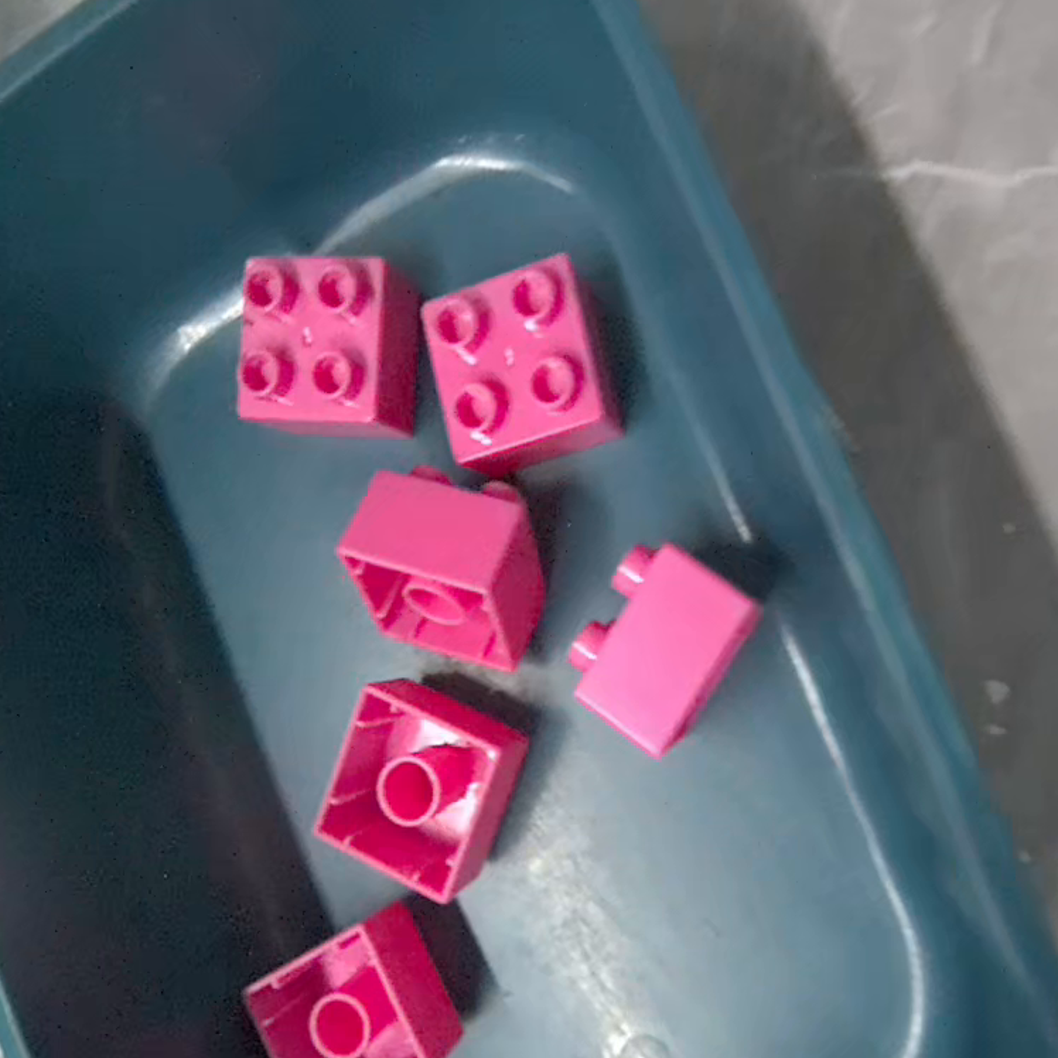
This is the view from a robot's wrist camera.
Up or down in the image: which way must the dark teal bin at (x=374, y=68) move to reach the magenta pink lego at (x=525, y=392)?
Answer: Down.
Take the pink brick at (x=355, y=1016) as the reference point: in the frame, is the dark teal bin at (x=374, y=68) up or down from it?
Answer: Up.
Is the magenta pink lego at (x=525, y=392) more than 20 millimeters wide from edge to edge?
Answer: Yes.
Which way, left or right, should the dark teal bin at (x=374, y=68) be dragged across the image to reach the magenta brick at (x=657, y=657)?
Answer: Right.
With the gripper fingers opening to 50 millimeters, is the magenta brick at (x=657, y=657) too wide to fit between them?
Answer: No.
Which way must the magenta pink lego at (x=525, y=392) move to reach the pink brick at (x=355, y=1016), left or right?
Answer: Left.
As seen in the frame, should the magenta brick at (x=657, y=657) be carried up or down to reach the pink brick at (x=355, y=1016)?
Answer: Down.
